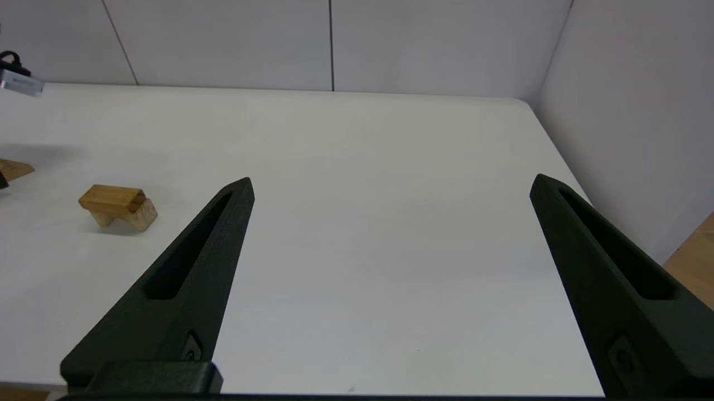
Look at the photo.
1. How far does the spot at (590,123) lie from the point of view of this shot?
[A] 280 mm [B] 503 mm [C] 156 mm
B
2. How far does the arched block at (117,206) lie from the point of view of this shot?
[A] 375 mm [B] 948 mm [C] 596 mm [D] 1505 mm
A
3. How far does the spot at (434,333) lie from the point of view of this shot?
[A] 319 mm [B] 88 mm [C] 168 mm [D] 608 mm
A
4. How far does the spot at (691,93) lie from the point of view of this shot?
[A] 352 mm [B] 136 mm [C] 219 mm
A
